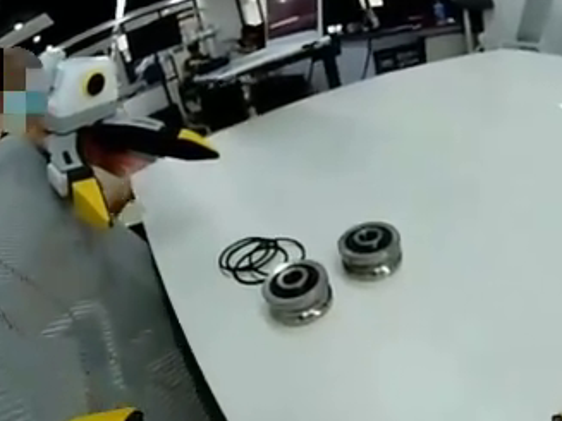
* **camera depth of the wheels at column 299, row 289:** 207 mm
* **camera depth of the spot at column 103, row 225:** 255 mm
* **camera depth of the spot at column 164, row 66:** 3486 mm
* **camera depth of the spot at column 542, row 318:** 152 mm
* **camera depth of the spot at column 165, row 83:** 3423 mm
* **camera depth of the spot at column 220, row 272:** 280 mm
